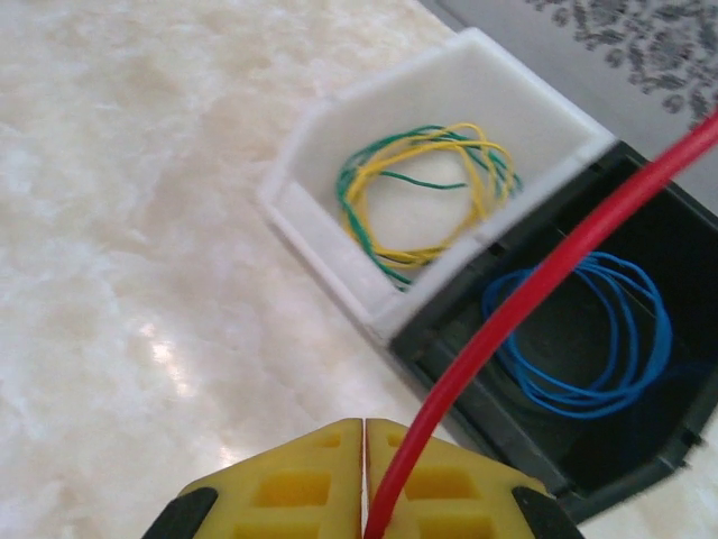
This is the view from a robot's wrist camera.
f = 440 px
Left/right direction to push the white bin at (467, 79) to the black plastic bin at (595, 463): right.
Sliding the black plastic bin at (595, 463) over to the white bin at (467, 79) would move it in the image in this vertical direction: up.
